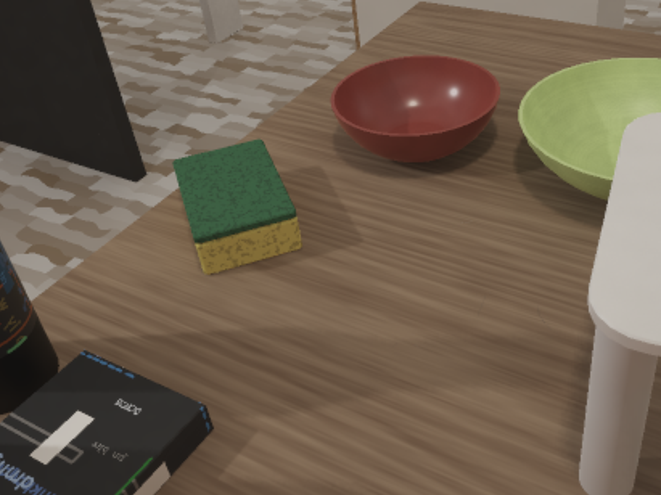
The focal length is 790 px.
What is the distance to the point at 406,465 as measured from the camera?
41.3 centimetres

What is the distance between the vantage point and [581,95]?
2.086 feet

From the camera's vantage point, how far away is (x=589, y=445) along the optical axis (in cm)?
36.5

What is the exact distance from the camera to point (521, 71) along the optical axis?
0.744m

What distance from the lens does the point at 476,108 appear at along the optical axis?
0.659m

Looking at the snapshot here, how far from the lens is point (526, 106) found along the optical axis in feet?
1.963

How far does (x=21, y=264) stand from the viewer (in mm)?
2121
